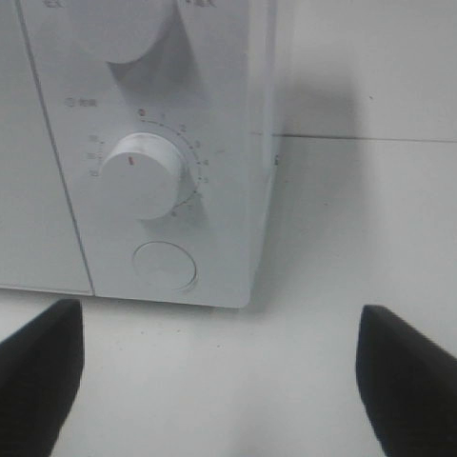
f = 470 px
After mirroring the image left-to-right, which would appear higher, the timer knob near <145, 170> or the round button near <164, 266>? The timer knob.
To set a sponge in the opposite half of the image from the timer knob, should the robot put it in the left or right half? Right.
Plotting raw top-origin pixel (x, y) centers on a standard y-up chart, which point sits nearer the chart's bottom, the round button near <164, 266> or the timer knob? The timer knob.
